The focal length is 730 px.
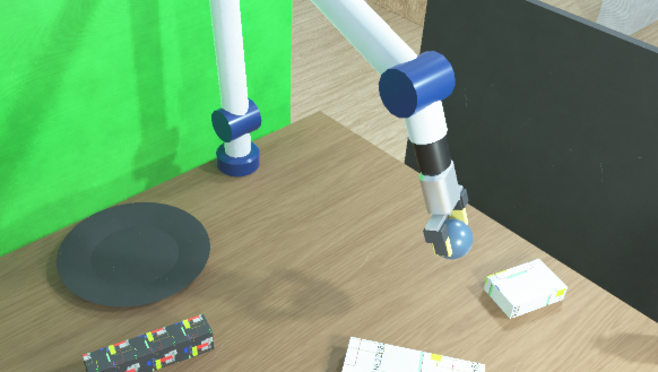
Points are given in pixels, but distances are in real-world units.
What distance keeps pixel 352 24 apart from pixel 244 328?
46.4cm

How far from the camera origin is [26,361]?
99.6 centimetres

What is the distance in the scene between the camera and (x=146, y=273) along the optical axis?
1.139 m

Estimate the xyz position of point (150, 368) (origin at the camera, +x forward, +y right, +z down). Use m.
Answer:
(0.988, -0.247, 0.253)

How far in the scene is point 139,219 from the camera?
48.51 inches

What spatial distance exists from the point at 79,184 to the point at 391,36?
71.8cm

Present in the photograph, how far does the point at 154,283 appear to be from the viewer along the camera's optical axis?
1119 mm

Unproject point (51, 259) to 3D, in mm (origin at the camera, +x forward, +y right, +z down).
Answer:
(1157, -453, 120)

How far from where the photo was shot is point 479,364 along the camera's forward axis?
1009mm

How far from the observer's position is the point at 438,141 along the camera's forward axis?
0.913 meters

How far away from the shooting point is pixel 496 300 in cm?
112.7

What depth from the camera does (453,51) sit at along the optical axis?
1.633 m

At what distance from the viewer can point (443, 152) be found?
0.923m

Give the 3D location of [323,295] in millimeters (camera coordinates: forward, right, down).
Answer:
(1126, -8, 171)

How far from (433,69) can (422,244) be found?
43.1 cm
